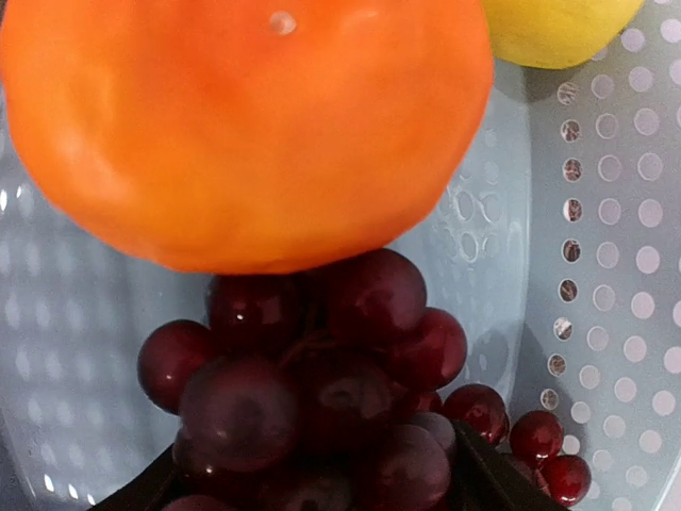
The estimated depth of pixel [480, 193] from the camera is 0.120 meters.
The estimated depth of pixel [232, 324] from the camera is 0.069 meters.
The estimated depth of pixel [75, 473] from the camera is 0.080 meters.
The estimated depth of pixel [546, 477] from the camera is 0.092 meters.
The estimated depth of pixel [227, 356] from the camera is 0.063 meters.
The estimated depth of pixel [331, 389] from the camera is 0.063 meters.
